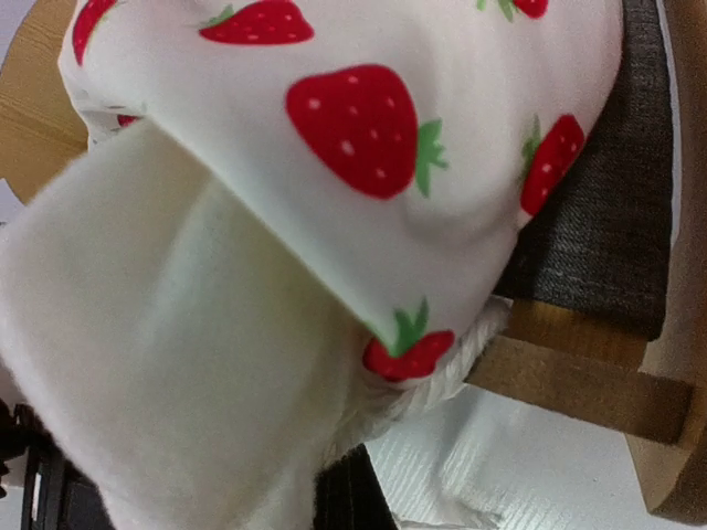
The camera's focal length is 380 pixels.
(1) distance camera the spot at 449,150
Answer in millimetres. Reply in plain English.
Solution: Relative to the camera, the spot at 449,150 sits at a depth of 61 millimetres.
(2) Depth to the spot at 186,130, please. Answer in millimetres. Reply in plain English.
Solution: Looking through the camera, the spot at 186,130 is about 51 millimetres away.
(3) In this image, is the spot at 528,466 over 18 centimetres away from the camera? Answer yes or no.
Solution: No
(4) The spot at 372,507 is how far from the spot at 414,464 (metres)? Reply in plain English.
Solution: A straight line from the spot at 414,464 to the spot at 372,507 would be 0.106 metres long.
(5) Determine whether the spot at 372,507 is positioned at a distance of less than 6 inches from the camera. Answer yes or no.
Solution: Yes
